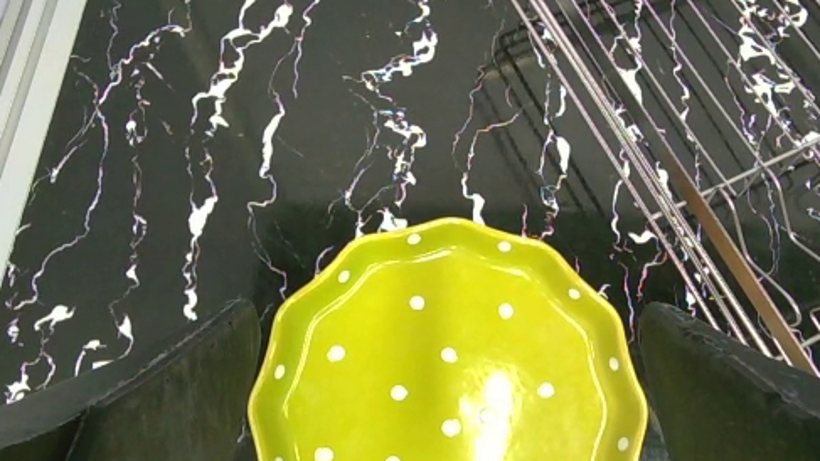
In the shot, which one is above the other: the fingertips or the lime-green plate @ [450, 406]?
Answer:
the fingertips
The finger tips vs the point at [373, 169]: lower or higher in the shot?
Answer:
lower
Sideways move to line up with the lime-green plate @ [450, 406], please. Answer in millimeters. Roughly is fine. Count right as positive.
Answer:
-5
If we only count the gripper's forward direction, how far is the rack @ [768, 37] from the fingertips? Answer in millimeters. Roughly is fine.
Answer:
355
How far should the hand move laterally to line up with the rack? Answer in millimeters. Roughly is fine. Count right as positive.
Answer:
232
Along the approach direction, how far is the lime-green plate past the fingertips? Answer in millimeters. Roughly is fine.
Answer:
70
